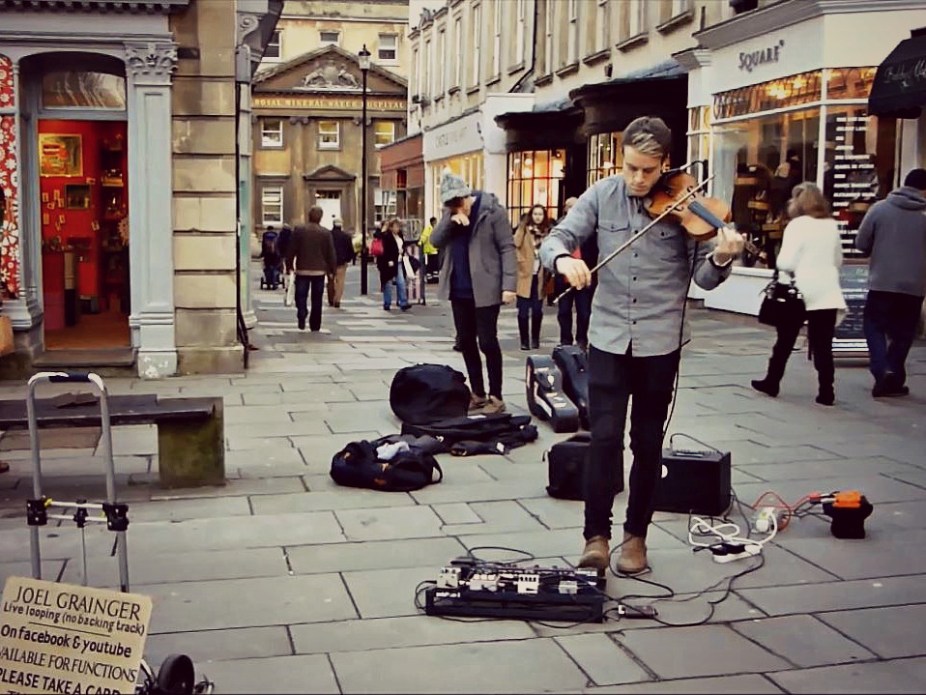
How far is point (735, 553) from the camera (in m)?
5.961
